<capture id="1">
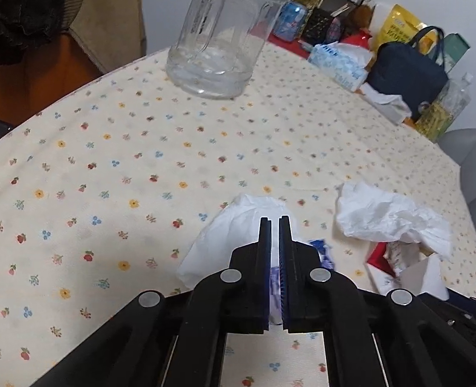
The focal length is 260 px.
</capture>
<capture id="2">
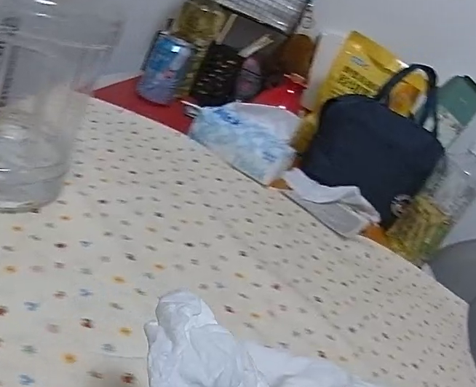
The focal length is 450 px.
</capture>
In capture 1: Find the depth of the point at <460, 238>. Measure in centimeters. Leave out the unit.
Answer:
32.3
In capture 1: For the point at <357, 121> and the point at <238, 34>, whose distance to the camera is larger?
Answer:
point at <357, 121>
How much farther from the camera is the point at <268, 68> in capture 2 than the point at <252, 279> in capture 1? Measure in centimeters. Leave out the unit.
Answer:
88.6
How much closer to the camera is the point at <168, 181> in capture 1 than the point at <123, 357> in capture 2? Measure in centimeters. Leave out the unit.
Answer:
3.7
